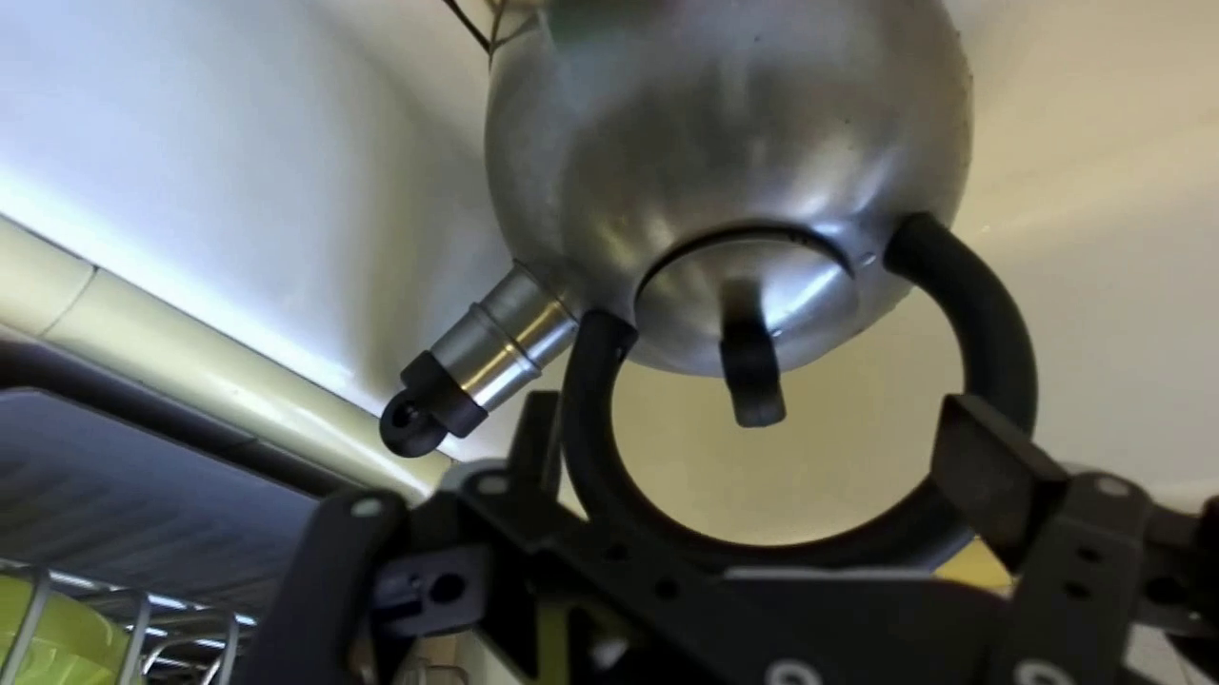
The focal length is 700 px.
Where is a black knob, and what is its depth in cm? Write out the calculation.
Location: (751, 381)
Edge pixels: (739, 322), (765, 426)
Apparent span = √((765 - 739)² + (426 - 322)²) = 107 px
Physical span ≈ 3.4 cm
Depth = focal length × physical span / apparent span = 700 × 3.4 / 107 = 22.2 cm
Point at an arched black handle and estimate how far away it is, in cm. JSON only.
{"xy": [1005, 333], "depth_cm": 19.4}
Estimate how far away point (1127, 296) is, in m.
0.34
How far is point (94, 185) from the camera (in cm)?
20.9
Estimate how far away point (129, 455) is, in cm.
22.5
